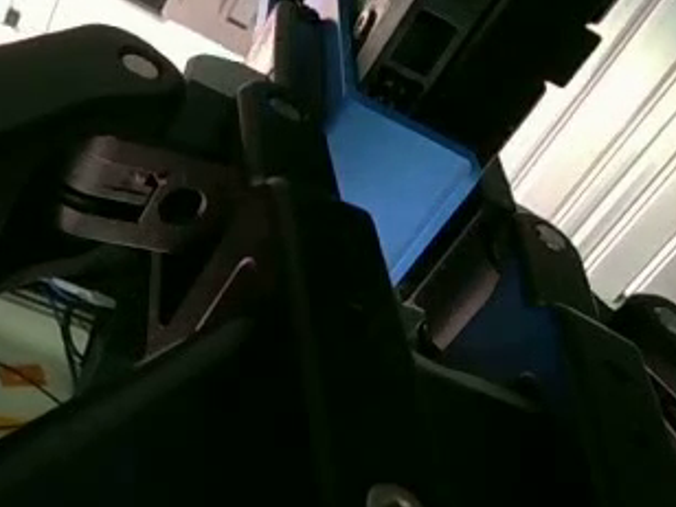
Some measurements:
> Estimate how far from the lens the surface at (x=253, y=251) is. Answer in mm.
96 millimeters.
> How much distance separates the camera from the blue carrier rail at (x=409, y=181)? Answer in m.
0.14 meters.
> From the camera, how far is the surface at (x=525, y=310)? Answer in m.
0.12 meters.
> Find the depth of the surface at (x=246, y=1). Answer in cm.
46 centimeters.
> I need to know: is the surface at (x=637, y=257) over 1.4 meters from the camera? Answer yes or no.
No.
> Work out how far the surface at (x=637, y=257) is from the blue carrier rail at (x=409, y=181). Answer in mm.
491 millimeters.
